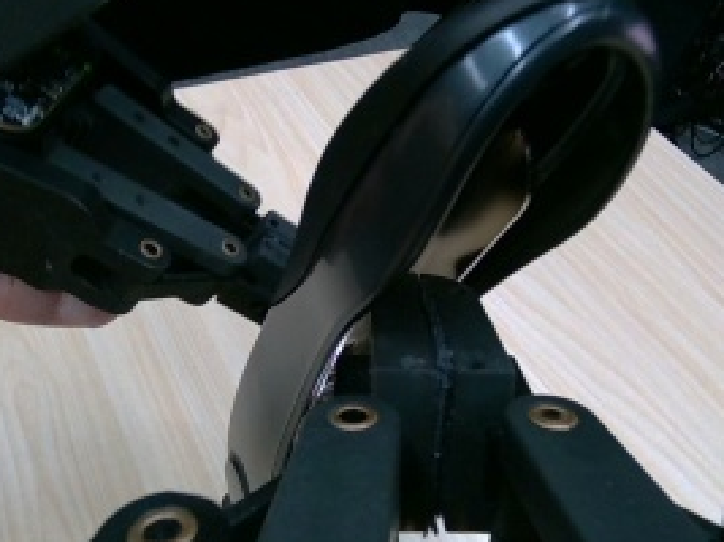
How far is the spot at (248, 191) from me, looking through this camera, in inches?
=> About 6.5 in from the camera.
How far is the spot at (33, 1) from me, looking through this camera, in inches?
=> About 4.3 in from the camera.
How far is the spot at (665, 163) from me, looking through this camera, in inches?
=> About 19.7 in from the camera.
